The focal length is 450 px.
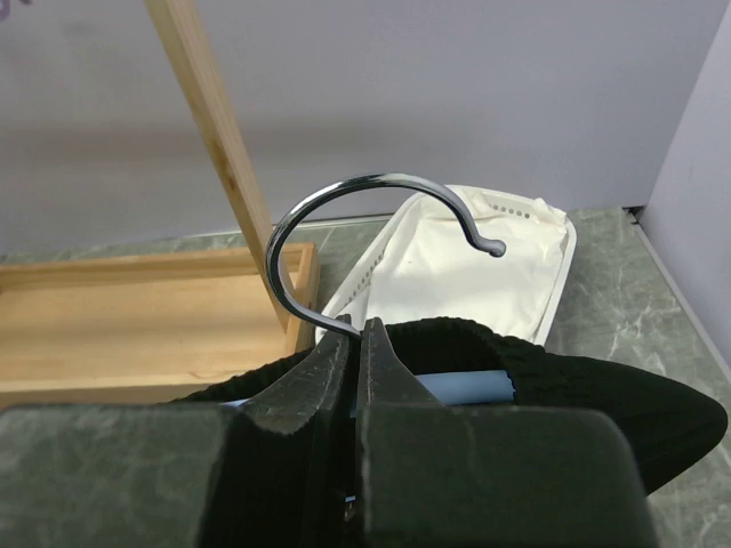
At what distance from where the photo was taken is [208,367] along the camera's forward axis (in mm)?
595

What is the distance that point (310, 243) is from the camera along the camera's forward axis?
675 mm

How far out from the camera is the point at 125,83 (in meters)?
0.625

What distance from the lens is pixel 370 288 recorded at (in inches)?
22.82

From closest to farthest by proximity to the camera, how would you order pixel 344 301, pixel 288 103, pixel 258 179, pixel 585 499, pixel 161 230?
pixel 585 499 < pixel 344 301 < pixel 288 103 < pixel 258 179 < pixel 161 230

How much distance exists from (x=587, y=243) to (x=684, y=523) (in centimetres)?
38.9

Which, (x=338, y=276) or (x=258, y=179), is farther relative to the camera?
(x=258, y=179)

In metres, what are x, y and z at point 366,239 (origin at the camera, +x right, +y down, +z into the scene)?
(-0.014, -0.054, 0.750)

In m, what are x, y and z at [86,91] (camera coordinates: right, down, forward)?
(-0.411, -0.257, 0.632)

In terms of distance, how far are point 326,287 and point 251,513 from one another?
25.37 inches

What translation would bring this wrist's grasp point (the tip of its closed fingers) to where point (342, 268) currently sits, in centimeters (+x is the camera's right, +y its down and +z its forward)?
(-4.6, -2.3, 55.7)

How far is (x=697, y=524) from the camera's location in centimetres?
41.3

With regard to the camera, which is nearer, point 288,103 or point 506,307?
point 506,307

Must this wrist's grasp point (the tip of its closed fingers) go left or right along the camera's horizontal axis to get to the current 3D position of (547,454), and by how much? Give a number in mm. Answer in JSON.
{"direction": "right", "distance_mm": 18}

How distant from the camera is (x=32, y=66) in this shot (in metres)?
0.605

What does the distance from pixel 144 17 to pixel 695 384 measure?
80.4cm

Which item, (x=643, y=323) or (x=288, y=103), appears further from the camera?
(x=288, y=103)

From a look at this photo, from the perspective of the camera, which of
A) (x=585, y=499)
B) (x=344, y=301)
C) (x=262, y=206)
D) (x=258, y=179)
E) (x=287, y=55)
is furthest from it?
(x=258, y=179)

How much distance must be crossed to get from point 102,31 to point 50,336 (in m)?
0.441

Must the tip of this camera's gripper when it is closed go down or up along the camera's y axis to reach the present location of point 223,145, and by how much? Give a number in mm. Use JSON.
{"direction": "up", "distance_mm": 133}

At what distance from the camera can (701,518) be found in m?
0.416

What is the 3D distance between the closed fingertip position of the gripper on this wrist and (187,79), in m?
0.311

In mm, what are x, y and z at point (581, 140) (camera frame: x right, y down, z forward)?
(312, -197, 669)

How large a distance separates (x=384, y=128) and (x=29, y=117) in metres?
0.527

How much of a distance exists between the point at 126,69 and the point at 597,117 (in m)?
0.667

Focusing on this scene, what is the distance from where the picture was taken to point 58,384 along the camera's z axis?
54.6cm

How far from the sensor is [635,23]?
0.552 metres
